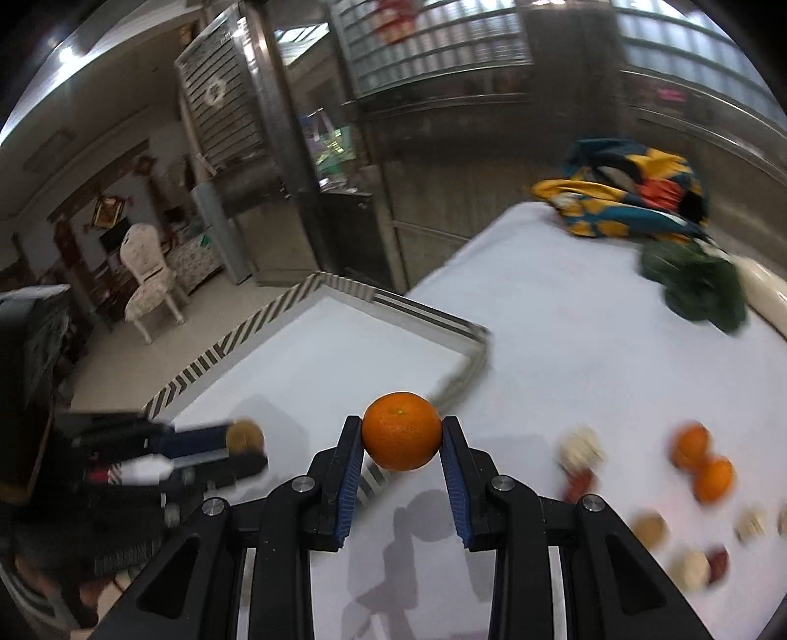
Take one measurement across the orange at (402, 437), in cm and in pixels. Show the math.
Actual span: about 3.1 cm
Endpoints: (395, 393), (408, 470)
Apparent span = sqrt((408 - 395)^2 + (470 - 393)^2) = 78 px
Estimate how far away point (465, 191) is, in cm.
75.3
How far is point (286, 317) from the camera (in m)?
0.32
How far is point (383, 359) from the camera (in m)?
0.26
